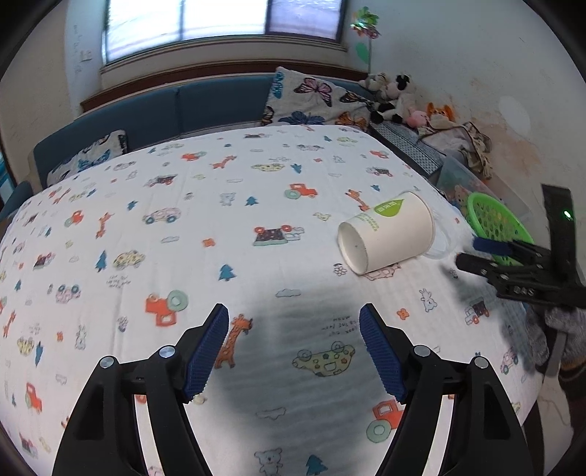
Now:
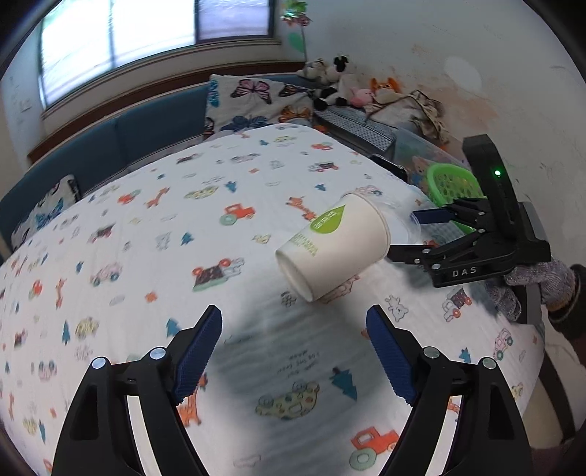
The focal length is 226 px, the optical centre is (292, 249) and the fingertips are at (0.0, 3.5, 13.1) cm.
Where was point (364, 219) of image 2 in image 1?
[417, 215]
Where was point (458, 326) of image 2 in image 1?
[475, 332]
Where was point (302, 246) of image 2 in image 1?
[366, 222]
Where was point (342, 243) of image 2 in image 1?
[397, 229]
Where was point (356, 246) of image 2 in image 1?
[406, 236]
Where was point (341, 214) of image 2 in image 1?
[400, 205]
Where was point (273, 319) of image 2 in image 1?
[323, 283]
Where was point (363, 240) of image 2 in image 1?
[412, 233]
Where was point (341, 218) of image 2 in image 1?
[399, 208]
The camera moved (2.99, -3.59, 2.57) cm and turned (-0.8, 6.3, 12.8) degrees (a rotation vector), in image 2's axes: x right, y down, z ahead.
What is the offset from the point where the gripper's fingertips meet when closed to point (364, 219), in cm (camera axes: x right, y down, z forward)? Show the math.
In image 1: (417, 215)
Lens distortion: too large to triangulate
Depth by eye ≈ 17.3 cm
Right of the camera ≈ 5.8 cm
Down from the camera ≈ -2.4 cm
From the fingertips = (right, down, depth) - fingertips = (5.8, -2.4, 17.3) - (0.0, 3.5, 13.1) = (5.8, -5.9, 4.2) cm
If I closed now, would that point be between the fingertips? no
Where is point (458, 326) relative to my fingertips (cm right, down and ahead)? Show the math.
In image 1: (475, 332)
Lens distortion: too large to triangulate
Depth by eye ≈ 17.9 cm
Right of the camera ≈ 17.5 cm
Down from the camera ≈ 8.1 cm
From the fingertips = (right, down, depth) - fingertips = (17.5, 8.1, 17.9) - (0.0, 3.5, 13.1) = (17.5, 4.6, 4.8) cm
If I closed now, would that point be between the fingertips? no
